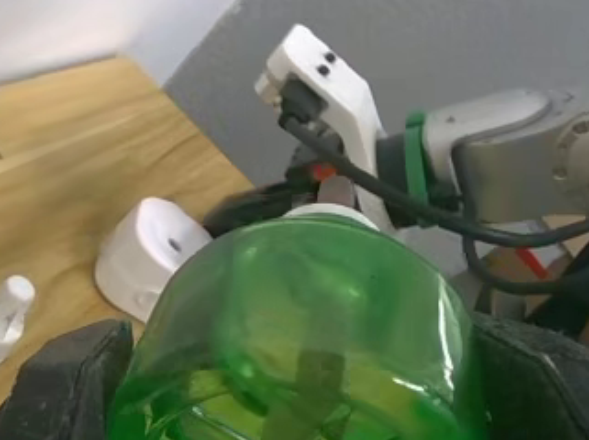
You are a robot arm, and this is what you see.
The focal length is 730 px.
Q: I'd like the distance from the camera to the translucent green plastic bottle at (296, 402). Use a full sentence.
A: From the lens, the translucent green plastic bottle at (296, 402) is about 7.9 cm away.
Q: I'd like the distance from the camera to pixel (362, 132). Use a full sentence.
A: From the lens, pixel (362, 132) is about 34.1 cm away.
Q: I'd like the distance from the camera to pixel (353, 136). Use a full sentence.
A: From the lens, pixel (353, 136) is about 34.2 cm away.
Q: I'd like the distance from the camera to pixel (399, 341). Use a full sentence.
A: From the lens, pixel (399, 341) is about 8.2 cm away.
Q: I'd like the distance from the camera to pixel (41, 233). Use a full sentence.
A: From the lens, pixel (41, 233) is about 37.3 cm away.
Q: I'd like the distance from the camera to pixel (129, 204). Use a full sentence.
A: From the lens, pixel (129, 204) is about 44.6 cm away.
